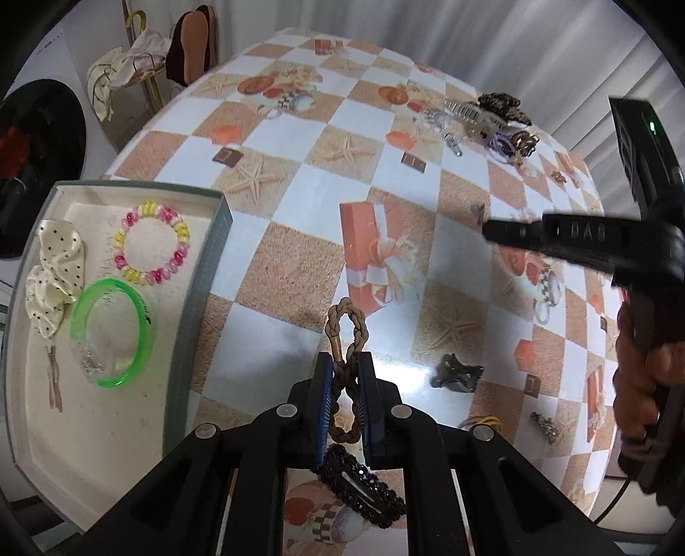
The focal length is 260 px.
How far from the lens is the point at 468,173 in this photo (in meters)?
0.25

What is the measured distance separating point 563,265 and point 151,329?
424 millimetres

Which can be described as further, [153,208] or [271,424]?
[153,208]

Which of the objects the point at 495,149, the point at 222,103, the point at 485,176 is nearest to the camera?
the point at 222,103

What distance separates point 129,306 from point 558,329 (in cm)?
39.5

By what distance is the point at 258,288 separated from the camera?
173 millimetres

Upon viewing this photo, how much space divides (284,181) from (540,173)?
1.251 feet

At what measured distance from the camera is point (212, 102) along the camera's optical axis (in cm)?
21.4

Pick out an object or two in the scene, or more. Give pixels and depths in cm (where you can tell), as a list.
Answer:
- yellow band (484, 421)
- green bangle (112, 332)
- tan braided bracelet (348, 329)
- cream dotted bow (54, 274)
- grey-rimmed tray (201, 308): 15.3 cm
- black sparkly barrette (364, 488): 14.2 cm

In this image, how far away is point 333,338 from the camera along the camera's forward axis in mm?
129

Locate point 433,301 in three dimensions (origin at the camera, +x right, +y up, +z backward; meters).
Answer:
(0.067, -0.007, -0.196)

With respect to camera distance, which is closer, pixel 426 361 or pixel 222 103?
pixel 426 361

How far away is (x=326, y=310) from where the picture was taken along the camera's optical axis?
0.18 metres

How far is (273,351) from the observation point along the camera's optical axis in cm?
16.4

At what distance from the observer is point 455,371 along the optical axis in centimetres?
16.8

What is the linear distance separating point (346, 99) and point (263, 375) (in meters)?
0.30

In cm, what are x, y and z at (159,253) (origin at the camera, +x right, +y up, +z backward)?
(-13.6, 2.8, -15.7)

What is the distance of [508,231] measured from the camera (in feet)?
0.52
